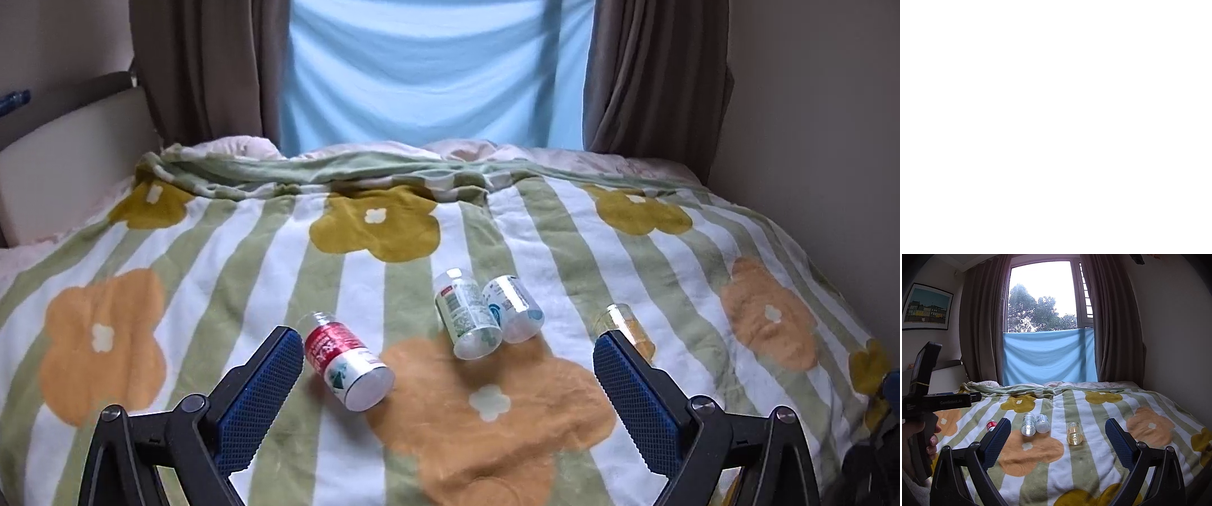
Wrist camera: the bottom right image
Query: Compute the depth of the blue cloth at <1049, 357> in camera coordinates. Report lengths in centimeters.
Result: The blue cloth at <1049, 357> sits about 128.6 cm away.
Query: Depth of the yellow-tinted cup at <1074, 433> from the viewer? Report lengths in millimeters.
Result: It's about 413 mm away.
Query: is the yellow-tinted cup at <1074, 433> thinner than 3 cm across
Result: no
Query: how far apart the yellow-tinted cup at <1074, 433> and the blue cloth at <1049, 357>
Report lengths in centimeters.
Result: I'd say 101.5 cm.
